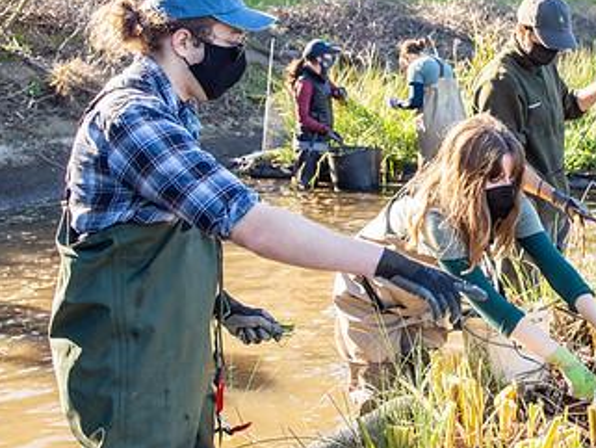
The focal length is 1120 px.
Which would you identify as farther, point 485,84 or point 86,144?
point 485,84

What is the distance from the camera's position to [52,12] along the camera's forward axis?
16547 mm

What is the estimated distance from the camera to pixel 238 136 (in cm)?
1661

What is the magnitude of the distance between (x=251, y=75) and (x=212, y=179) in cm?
1589

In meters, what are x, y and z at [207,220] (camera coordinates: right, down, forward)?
(-0.21, -0.01, 2.70)

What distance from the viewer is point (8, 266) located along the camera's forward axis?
30.9 ft

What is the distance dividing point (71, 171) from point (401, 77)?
11951 millimetres

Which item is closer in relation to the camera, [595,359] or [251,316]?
[251,316]

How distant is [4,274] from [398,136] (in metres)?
5.65

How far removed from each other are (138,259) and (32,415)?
3.31 meters

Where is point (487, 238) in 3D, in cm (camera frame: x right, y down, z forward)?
(69, 6, 408)

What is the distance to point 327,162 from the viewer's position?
12.9 m

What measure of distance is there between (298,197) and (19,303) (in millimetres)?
4768

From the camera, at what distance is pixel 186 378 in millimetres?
3095

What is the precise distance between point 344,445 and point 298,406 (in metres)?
1.98

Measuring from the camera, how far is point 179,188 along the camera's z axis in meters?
2.73

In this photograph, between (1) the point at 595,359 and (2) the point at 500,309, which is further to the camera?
(1) the point at 595,359

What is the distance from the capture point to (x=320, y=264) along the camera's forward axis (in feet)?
8.83

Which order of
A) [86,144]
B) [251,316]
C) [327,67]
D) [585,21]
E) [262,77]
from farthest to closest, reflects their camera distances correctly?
[585,21] → [262,77] → [327,67] → [251,316] → [86,144]

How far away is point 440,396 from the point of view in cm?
404

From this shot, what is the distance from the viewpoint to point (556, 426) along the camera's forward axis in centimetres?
362

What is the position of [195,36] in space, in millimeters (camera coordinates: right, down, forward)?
(-271, -504, 3055)

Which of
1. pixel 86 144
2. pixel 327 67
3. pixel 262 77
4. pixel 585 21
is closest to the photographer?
pixel 86 144
